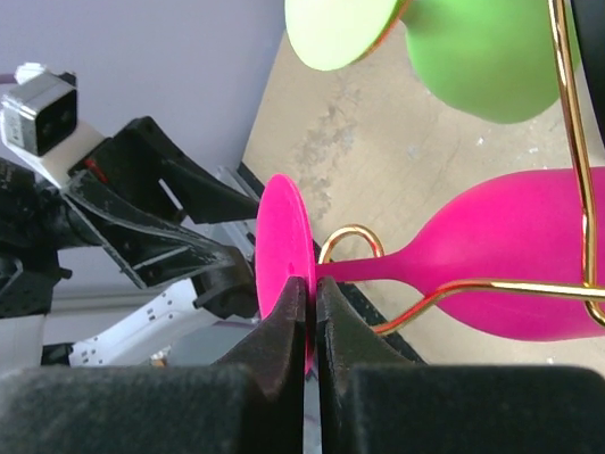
**Question:** please estimate depth for point (475, 241)
**Answer:** around 0.164 m

**Question:** From this vantage point, how far off is point (490, 353)?
**Answer:** around 0.418 m

**Question:** If I'm looking through this camera, how far away is point (374, 180)?
**Answer:** around 0.545 m

**Question:** Quick one: depth of point (66, 24)?
**Answer:** around 0.593 m

**Question:** In three-dimensional space, how far apart are point (378, 85) and point (449, 98)?
**Answer:** around 0.279 m

